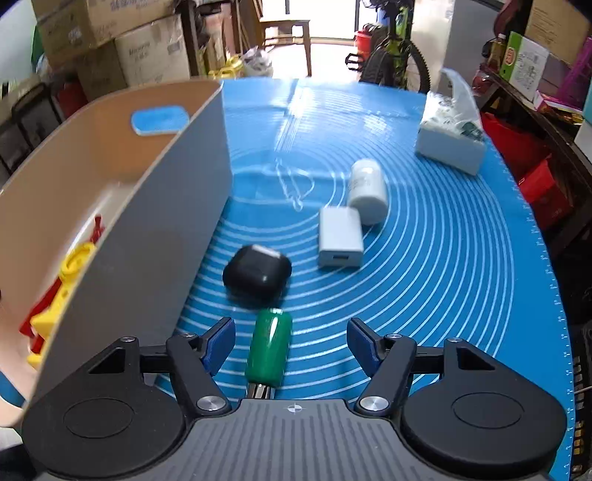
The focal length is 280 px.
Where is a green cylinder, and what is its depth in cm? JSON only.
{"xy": [269, 348], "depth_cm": 18.0}
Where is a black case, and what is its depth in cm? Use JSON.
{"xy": [258, 272], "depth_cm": 20.9}
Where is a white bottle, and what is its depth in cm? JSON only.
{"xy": [367, 196], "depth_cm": 23.2}
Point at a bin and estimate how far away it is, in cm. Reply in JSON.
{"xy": [148, 229], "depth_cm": 14.0}
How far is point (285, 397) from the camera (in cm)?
17.8
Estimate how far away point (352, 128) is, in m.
0.364
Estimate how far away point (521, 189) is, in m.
0.652
